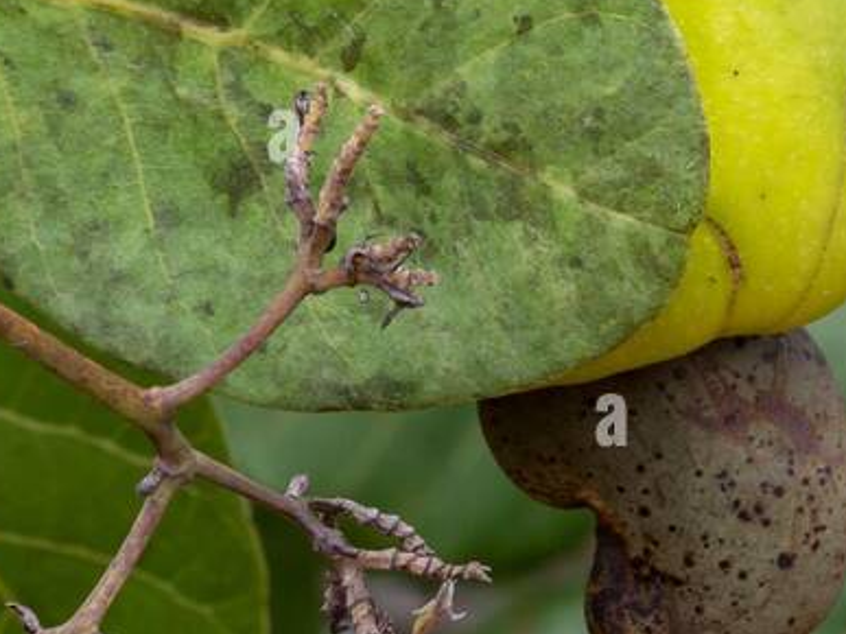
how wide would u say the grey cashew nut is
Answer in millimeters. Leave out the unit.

24

